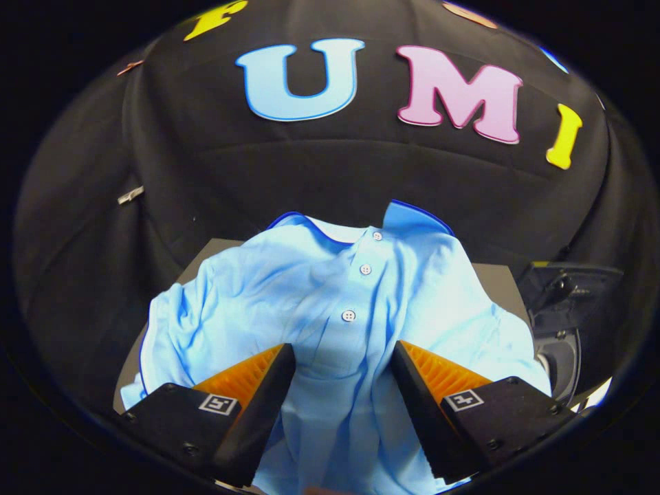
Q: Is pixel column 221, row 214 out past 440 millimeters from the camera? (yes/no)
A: yes
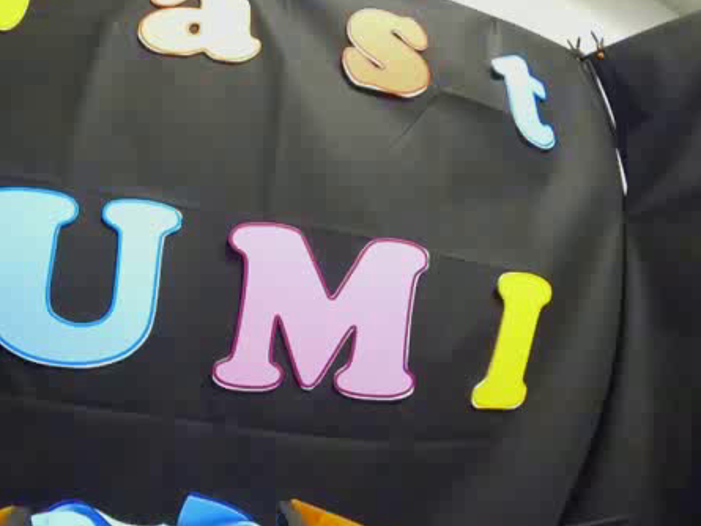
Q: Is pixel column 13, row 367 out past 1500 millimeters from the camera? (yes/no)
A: no
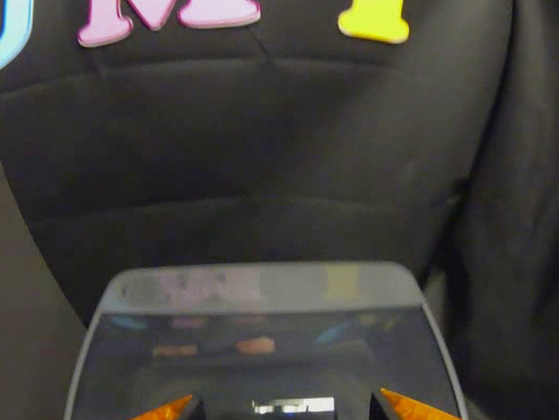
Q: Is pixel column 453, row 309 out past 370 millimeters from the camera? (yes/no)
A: yes
